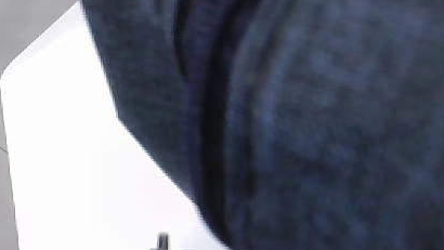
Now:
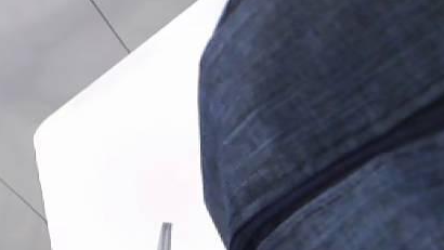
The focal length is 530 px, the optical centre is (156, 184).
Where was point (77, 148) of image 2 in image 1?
[40, 83]
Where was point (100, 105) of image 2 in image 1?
[64, 36]
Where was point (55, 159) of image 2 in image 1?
[19, 97]
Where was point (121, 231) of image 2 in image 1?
[79, 159]
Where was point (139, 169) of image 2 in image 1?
[99, 95]
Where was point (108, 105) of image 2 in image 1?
[73, 35]
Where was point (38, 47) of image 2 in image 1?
out of view
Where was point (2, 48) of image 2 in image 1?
out of view
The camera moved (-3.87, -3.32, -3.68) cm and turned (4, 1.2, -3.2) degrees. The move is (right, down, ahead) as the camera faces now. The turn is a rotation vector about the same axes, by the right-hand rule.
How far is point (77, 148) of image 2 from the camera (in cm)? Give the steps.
Same point in image 1: (40, 83)
Lens distortion: small
With the camera's turn undone = (40, 83) rotated by (-4, -1.2, 3.2) degrees = (34, 114)
Disparity in x = 34 - 77 = -43 px
Pixels from centre = 34 - 156 = -122 px
Depth = (focal length · move right - pixels from centre · move ahead) / disparity = (530 · (-3.87) - (-122) · (-3.68)) / (-43) = (-2051.1 - 448.96) / (-43) = -2500.06 / (-43) = 58.1 cm
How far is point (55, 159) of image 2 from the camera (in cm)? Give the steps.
Same point in image 1: (19, 97)
Lens distortion: small
With the camera's turn undone = (19, 97) rotated by (-4, -1.2, 3.2) degrees = (12, 126)
Disparity in x = 12 - 55 = -43 px
Pixels from centre = 12 - 156 = -144 px
Depth = (focal length · move right - pixels from centre · move ahead) / disparity = (530 · (-3.87) - (-144) · (-3.68)) / (-43) = (-2051.1 - 529.92) / (-43) = -2581.02 / (-43) = 60.0 cm
